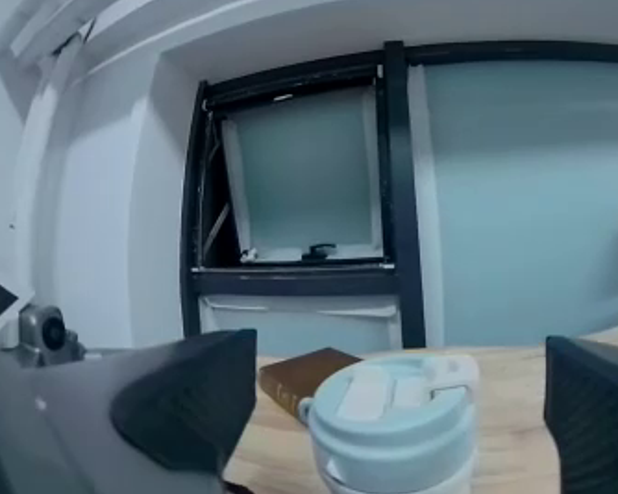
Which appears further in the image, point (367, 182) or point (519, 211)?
point (367, 182)

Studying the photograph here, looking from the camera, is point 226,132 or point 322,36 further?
point 226,132

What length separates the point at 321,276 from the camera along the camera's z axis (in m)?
1.039

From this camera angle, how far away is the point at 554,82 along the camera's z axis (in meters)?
0.723

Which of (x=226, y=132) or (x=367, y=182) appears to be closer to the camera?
(x=367, y=182)

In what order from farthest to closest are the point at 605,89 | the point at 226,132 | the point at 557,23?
1. the point at 226,132
2. the point at 605,89
3. the point at 557,23

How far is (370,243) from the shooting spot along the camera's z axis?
1.257m

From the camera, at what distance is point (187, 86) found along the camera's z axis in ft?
3.968

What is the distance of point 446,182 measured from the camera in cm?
92.7

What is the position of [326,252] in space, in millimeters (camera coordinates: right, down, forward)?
(81, 27, 1344)

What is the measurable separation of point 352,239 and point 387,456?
1.205 meters

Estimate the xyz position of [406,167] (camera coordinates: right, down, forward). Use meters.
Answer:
(0.320, -0.268, 0.874)

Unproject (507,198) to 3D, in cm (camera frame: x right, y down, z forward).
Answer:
(71.8, -16.3, 83.4)

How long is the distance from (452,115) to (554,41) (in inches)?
23.31

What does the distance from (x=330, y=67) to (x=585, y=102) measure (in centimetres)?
111.9

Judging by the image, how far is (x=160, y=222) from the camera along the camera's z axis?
1.155m

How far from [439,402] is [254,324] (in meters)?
1.179

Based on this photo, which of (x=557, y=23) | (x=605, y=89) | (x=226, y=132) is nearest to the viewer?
(x=557, y=23)

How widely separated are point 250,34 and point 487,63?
38.67 inches

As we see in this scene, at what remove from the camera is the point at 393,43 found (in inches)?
35.37

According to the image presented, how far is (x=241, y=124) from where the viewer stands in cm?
136.5

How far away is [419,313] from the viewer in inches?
33.89

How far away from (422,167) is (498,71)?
556mm
